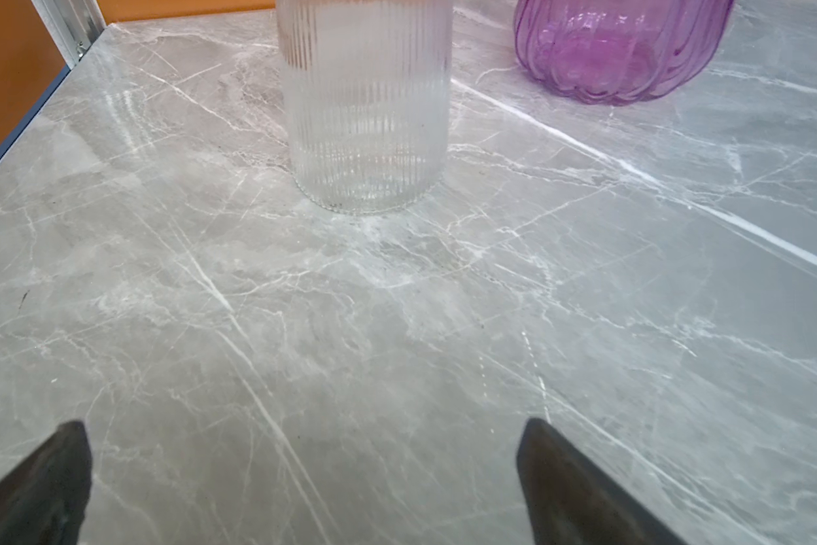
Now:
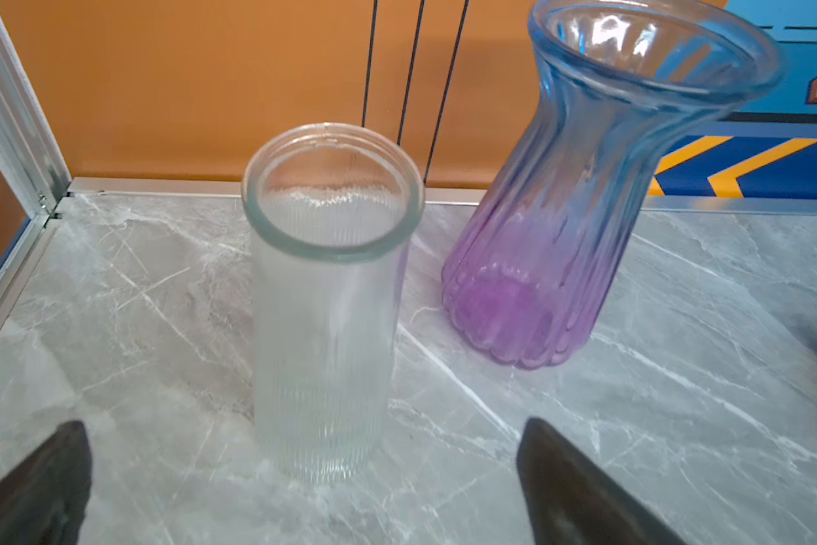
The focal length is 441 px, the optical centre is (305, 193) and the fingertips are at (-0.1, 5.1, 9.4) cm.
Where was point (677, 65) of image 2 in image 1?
out of view
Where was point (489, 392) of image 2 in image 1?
[581, 130]
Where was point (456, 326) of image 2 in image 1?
[533, 79]
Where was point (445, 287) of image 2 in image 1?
[517, 48]
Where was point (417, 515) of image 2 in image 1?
[492, 236]
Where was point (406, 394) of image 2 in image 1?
[473, 139]
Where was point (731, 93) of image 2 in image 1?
out of view
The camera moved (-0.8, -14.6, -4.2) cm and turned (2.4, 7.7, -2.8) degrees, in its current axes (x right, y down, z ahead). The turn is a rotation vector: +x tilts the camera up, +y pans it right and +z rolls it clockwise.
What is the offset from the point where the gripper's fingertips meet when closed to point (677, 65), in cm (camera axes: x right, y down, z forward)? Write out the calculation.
Match in image 1: out of view, so can't triangulate
Depth by eye: about 22.0 cm
Right of the camera: about 18.6 cm
Down from the camera: about -6.0 cm
From the fingertips = (right, down, depth) - fingertips = (18.6, -6.0, 22.0) - (-0.1, 5.1, 9.4) = (18.7, -11.1, 12.6) cm
Would the fingertips close on that exact spot? no
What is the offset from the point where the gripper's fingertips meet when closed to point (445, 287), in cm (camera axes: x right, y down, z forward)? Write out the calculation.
Match in image 1: (517, 48)
Lens distortion: small
With the camera's turn undone = (517, 48) rotated by (-2.4, -7.7, 2.8) degrees = (452, 84)
Parallax in y = 84 - 287 = -203 px
Pixels from centre = 84 - 193 = -109 px
Depth = (focal length * move down - pixels from centre * move ahead) / parallax = (441 * (-14.6) - (-109) * (-4.2)) / (-203) = (-6438.6 - 457.8) / (-203) = -6896.4 / (-203) = 34.0 cm
Right of the camera: about 10.8 cm
Down from the camera: about 6.8 cm
From the fingertips = (right, down, depth) - fingertips = (10.8, 6.8, 34.0) - (-0.1, 5.1, 9.4) = (10.9, 1.7, 24.6) cm
Would the fingertips close on that exact spot? no
